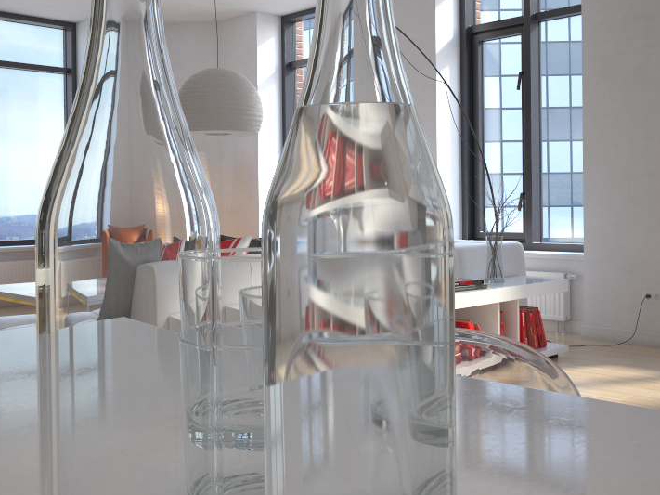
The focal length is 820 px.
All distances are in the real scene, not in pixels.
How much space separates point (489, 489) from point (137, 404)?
0.68 feet

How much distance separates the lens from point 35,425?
522 millimetres

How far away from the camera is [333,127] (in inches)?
10.1

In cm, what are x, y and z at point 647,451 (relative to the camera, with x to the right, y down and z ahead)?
(17, 11, 47)

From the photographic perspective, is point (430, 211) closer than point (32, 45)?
Yes

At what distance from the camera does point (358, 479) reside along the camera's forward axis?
25cm

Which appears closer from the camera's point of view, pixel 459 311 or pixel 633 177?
pixel 459 311

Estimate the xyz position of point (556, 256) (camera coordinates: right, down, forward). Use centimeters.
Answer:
(169, 7, 624)

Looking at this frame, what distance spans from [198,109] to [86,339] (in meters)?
4.98

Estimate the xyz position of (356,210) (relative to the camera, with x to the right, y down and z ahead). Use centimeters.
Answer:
(1, -1, 25)

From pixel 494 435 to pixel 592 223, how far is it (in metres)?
5.74

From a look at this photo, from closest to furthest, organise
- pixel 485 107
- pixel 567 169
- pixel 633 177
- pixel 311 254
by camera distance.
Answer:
1. pixel 311 254
2. pixel 633 177
3. pixel 567 169
4. pixel 485 107

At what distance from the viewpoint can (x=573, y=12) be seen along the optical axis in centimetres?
639

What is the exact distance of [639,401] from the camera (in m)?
4.15

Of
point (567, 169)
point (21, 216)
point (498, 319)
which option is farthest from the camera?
point (21, 216)

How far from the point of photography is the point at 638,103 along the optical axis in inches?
223

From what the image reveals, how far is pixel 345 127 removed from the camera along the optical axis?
26 centimetres

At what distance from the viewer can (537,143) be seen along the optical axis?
6.70 m

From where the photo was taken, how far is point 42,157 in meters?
8.71

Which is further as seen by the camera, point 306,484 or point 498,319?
point 498,319

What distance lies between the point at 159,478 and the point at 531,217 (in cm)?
663

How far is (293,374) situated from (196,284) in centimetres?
5

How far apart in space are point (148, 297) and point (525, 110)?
670 cm
